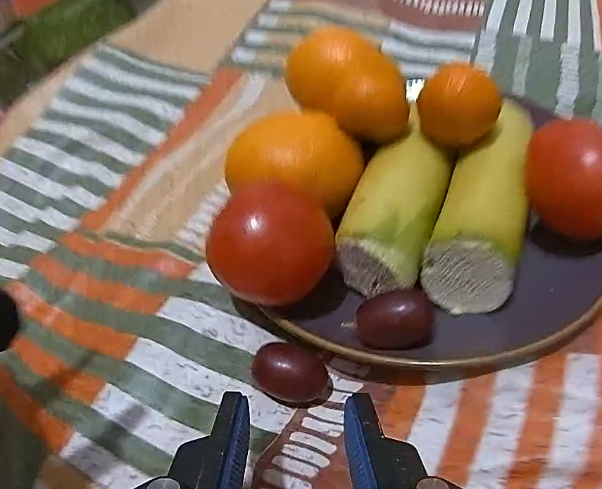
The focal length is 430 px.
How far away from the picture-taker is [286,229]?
5.62 inches

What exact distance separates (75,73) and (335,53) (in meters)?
0.26

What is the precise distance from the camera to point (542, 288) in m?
0.15

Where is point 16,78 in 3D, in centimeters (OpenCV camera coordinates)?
(-97.1, -61.6, 120.2)

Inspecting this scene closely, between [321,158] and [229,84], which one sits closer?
[321,158]

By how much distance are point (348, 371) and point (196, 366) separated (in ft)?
0.19

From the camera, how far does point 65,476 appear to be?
13.2 centimetres

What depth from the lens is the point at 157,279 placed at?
0.20 metres

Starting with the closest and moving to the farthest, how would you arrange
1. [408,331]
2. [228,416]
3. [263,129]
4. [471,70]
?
[228,416] → [408,331] → [471,70] → [263,129]

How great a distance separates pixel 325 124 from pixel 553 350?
5.10 inches

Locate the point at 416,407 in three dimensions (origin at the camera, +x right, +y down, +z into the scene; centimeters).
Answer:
(3.9, 5.4, 13.6)

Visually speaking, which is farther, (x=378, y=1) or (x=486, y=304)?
(x=378, y=1)

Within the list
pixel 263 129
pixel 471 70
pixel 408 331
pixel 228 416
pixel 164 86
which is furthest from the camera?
pixel 164 86

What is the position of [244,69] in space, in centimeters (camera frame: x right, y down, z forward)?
(-4.6, -14.8, 34.3)

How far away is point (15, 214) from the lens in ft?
0.91

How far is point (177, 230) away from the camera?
221 mm

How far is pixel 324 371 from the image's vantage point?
14.4cm

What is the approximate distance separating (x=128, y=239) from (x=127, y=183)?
6.7 cm

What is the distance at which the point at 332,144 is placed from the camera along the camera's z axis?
182 mm

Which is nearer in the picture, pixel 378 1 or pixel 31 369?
pixel 31 369

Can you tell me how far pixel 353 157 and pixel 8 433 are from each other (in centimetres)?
19.7

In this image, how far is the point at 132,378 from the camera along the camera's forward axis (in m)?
0.16

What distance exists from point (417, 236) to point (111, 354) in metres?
0.14
